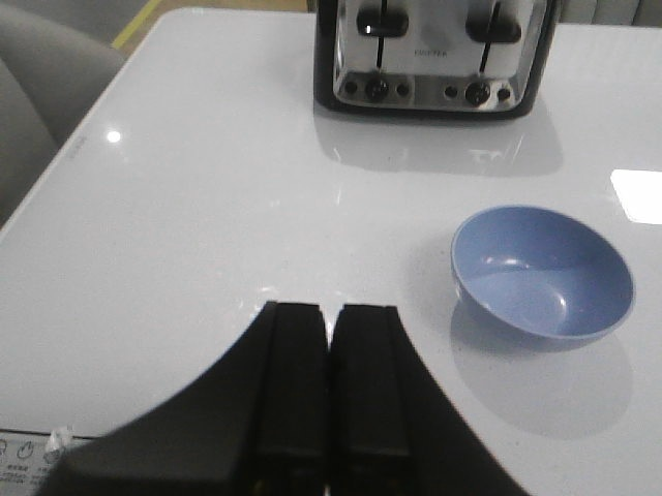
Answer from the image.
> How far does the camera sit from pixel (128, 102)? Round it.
From the lens, pixel (128, 102) is about 25 inches away.
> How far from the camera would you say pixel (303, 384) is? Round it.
The estimated depth of pixel (303, 384) from the camera is 3 inches.
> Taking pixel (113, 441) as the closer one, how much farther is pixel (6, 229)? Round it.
The distance from the camera to pixel (6, 229) exceeds that to pixel (113, 441) by 17 inches.
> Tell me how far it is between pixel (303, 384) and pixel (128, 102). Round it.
The distance of pixel (303, 384) from pixel (128, 102) is about 25 inches.
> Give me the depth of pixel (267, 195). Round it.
Pixel (267, 195) is at a depth of 21 inches.
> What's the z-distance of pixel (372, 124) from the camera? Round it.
From the look of it, pixel (372, 124) is 24 inches from the camera.
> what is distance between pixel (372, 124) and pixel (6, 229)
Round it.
Pixel (6, 229) lies at a distance from pixel (372, 124) of about 16 inches.
